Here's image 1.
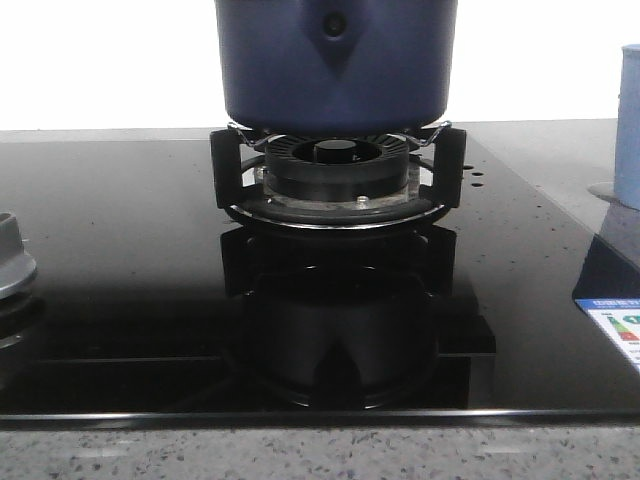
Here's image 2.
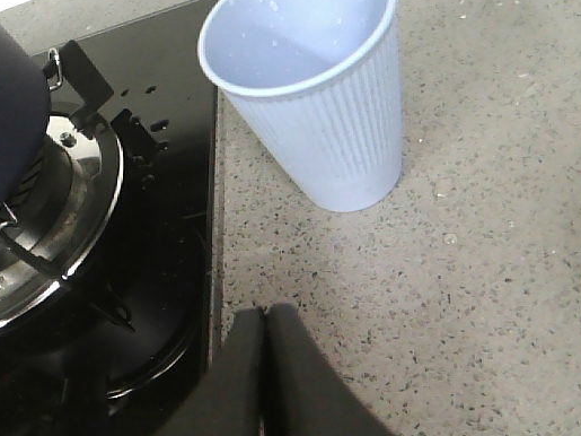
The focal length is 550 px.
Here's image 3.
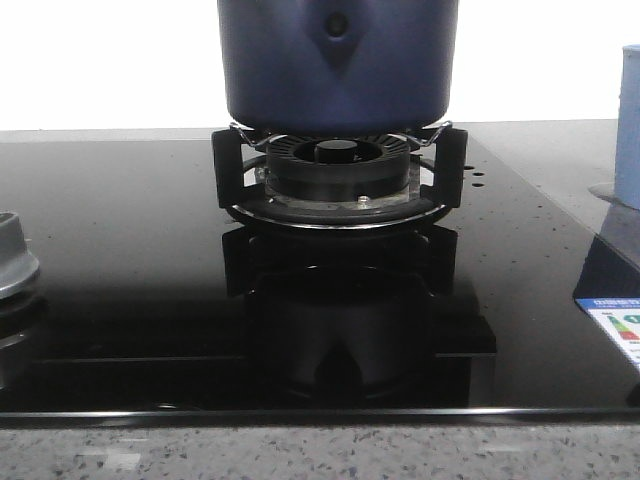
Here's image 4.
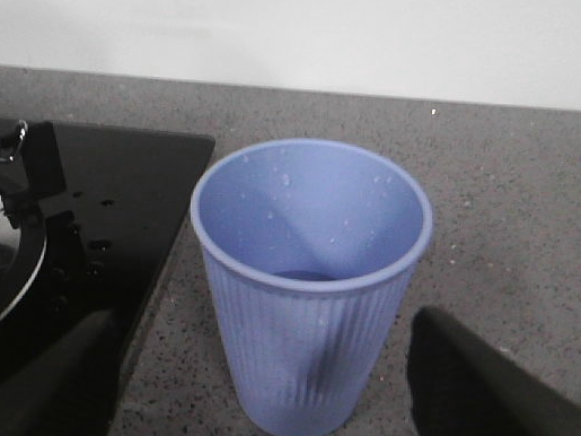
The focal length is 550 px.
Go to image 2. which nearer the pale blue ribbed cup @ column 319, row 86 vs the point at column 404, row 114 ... pale blue ribbed cup @ column 319, row 86
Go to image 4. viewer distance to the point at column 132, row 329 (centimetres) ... 27.1
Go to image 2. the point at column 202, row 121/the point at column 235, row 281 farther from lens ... point at column 202, row 121
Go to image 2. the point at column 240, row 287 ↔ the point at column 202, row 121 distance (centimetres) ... 12.6
